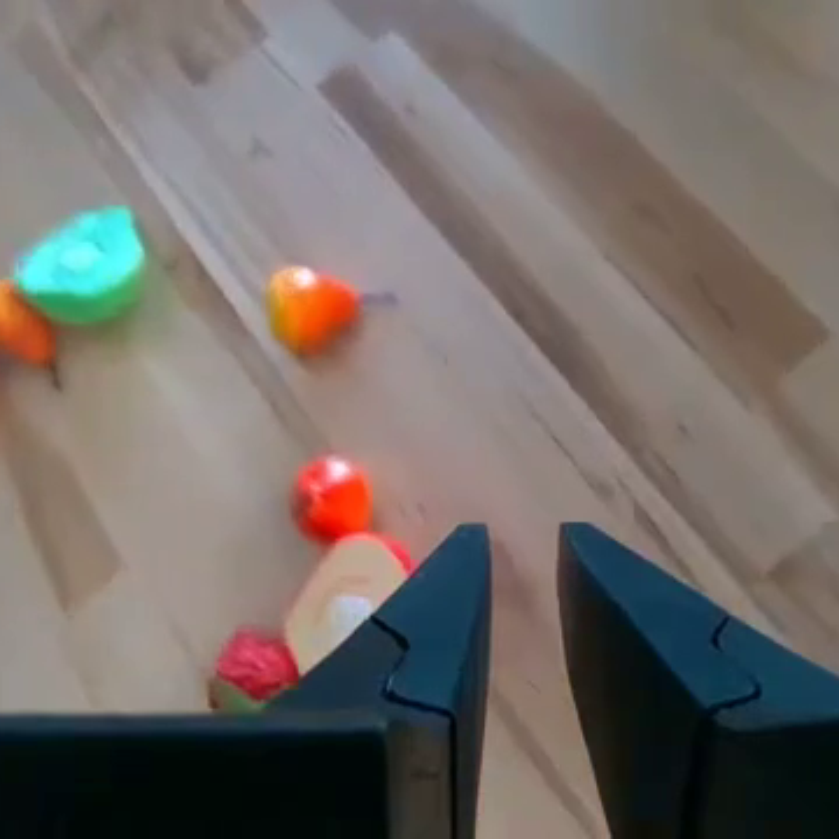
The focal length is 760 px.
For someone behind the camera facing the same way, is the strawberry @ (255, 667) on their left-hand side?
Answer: yes
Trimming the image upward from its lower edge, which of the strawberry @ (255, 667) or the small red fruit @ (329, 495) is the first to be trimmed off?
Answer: the strawberry
